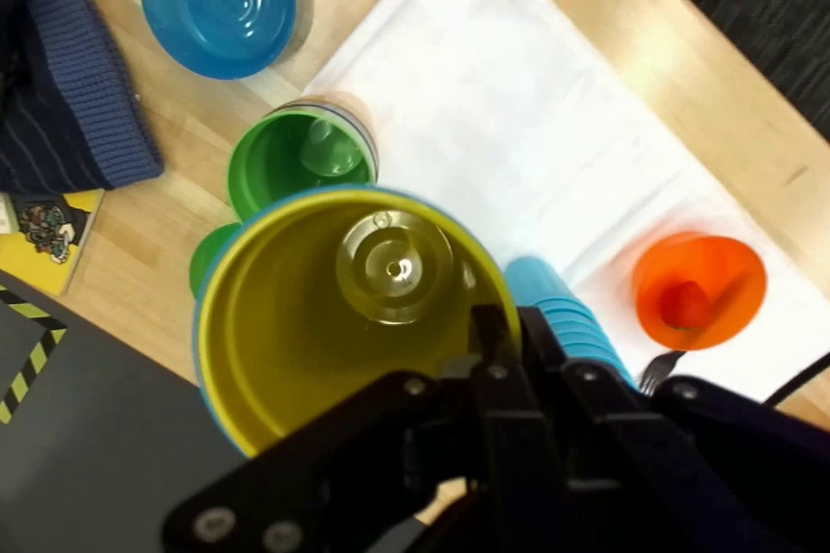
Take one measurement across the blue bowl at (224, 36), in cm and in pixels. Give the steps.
Real span ≈ 10.9 cm
Edges: (158, 39), (289, 39)
Apparent span = 289 - 158 = 131 px
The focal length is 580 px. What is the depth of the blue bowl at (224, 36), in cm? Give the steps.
Depth = focal length × real span / apparent span = 580 × 10.9 / 131 = 48.3 cm
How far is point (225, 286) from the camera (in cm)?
16.9
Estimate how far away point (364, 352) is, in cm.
24.7
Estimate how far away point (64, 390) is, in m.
1.919
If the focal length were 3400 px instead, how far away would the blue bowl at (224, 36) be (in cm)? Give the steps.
Depth = focal length × real span / apparent span = 3400 × 10.9 / 131 = 282.9 cm
